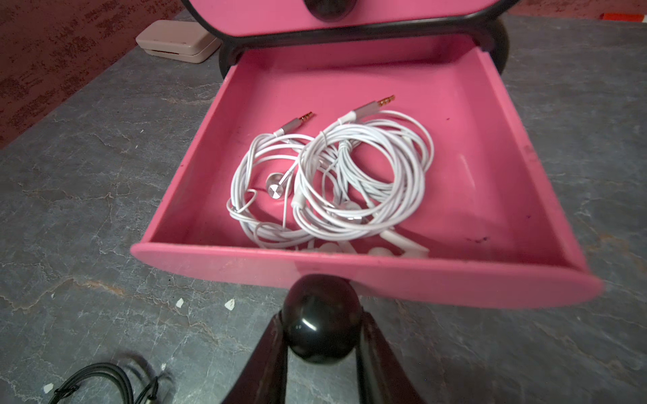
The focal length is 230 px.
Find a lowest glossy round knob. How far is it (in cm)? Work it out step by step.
Pixel: (317, 342)
Edges: (281, 314), (360, 323)
Span in pixels = sqrt((360 - 281)**2 + (323 - 314)**2) = 80 px
True span ~ 2.8 cm
Depth = focal length * true span / span in pixels = 230 * 2.8 / 80 = 8.1 cm
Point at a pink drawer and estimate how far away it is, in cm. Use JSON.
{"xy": [495, 175], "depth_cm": 11.3}
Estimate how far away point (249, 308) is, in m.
0.19
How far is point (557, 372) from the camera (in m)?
0.14
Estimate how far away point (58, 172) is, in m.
0.32
